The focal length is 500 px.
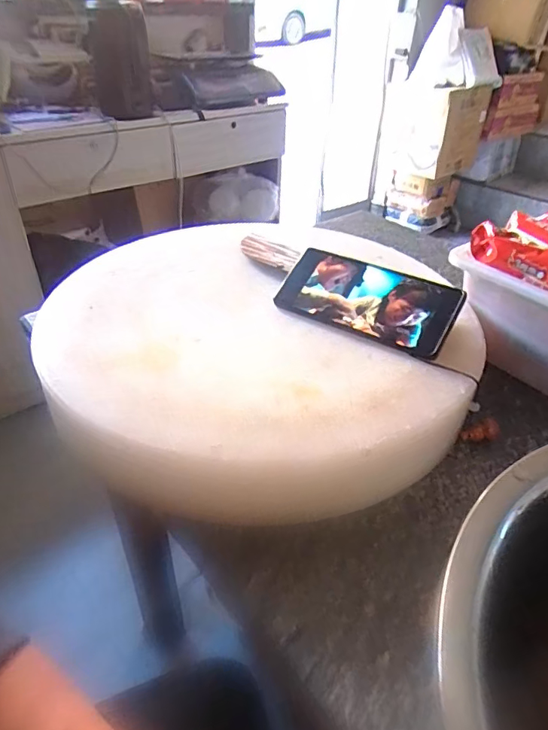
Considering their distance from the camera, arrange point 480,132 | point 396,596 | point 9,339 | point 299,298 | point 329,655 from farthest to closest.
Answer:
point 480,132, point 9,339, point 299,298, point 396,596, point 329,655

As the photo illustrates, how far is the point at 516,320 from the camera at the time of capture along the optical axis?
18.55 inches

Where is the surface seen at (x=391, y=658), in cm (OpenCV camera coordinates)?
(7.0, 17.4, 29.6)

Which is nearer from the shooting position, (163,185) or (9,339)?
(9,339)

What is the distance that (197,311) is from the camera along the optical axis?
47.6 centimetres

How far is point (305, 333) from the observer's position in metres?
0.44

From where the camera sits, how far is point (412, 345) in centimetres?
42.2

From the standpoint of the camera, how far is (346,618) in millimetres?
313

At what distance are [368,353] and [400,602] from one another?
190 millimetres

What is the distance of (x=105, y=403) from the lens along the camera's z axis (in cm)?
37.4

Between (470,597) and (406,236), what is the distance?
66.1 centimetres

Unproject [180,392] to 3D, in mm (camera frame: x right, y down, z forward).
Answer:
(-72, 21, 384)

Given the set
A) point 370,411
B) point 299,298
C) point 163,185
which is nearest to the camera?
point 370,411

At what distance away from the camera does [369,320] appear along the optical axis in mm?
441

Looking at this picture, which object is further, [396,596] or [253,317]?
[253,317]

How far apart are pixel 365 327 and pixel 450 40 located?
97.41 inches

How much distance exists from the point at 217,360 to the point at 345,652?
0.23 m

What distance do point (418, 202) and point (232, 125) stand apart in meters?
1.36

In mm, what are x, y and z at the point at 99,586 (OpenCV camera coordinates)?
(-372, 473, 1062)

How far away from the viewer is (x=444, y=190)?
261.6 centimetres

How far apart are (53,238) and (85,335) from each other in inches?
48.46

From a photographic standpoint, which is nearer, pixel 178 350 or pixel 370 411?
pixel 370 411

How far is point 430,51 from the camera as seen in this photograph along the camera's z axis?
233.1 cm
